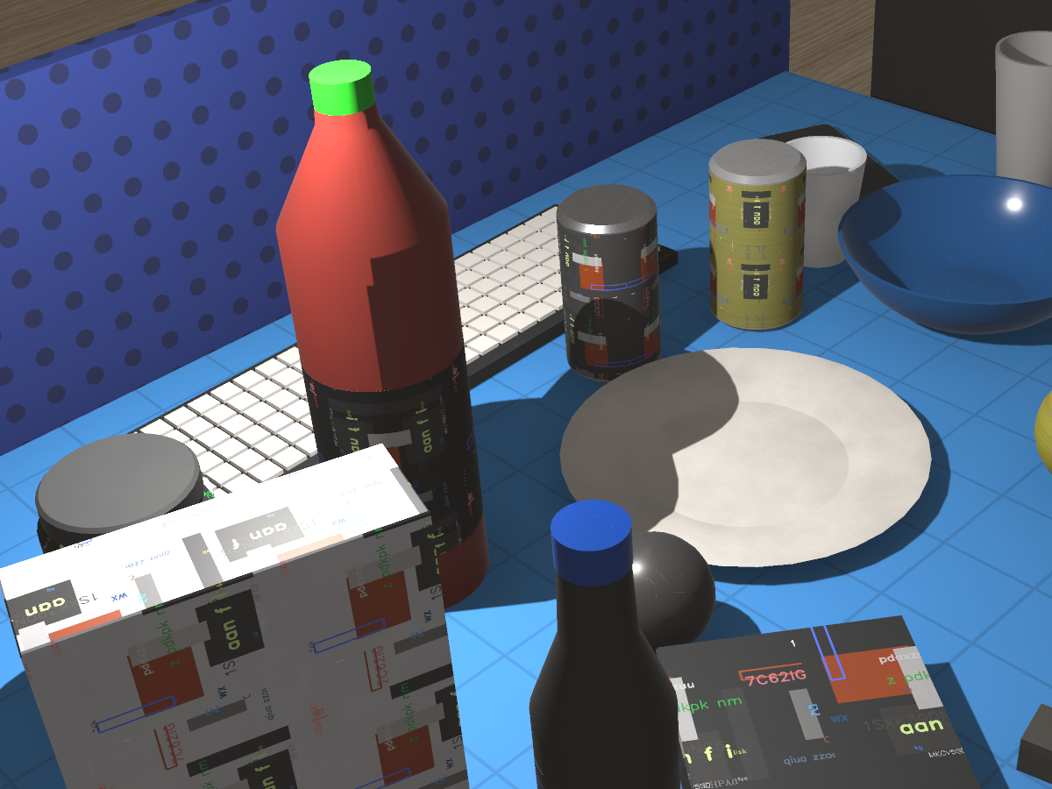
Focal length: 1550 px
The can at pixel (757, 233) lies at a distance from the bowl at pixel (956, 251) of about 19 centimetres.
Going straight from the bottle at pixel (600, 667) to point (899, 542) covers 37 centimetres.
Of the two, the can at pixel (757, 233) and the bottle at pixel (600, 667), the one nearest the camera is the bottle.
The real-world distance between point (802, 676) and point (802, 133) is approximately 68 centimetres.
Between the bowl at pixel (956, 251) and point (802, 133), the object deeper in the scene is point (802, 133).
